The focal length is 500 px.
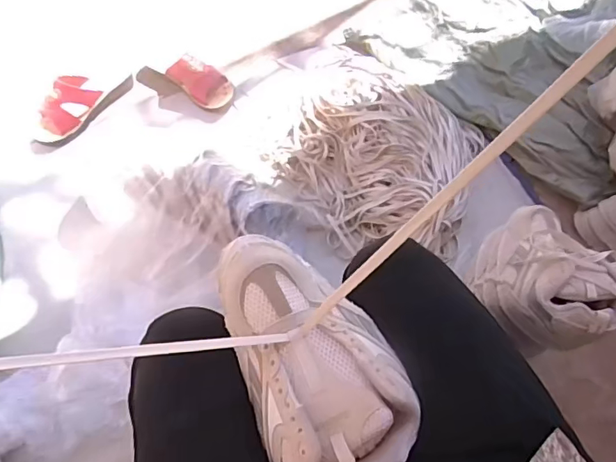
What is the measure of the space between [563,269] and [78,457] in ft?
2.448

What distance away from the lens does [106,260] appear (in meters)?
0.880

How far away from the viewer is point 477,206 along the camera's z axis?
94.7 cm

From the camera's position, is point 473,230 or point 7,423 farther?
point 473,230

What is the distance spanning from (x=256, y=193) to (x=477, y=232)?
1.394 feet

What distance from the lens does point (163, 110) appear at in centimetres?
108.5

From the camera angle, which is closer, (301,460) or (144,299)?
(301,460)

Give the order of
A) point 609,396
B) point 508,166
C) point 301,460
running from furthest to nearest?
point 508,166, point 609,396, point 301,460

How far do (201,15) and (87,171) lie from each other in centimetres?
64.5

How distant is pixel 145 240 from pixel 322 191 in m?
0.323

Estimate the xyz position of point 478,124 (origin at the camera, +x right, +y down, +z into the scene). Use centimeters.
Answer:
(36.6, -22.9, 102.4)

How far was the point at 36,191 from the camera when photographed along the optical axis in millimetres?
1022

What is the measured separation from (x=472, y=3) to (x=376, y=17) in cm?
25.2

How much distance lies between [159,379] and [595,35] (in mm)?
1078

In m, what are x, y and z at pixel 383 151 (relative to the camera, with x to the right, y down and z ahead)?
(0.142, -0.149, 0.915)

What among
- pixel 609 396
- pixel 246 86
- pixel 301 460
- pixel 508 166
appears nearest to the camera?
pixel 301 460

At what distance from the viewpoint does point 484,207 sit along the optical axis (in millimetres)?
948

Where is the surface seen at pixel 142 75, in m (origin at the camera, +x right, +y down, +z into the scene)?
(-0.348, -0.334, 1.120)

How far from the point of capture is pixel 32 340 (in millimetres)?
902

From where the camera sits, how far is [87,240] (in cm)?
94.3

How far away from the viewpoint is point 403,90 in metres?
1.003

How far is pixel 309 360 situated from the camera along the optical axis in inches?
15.74
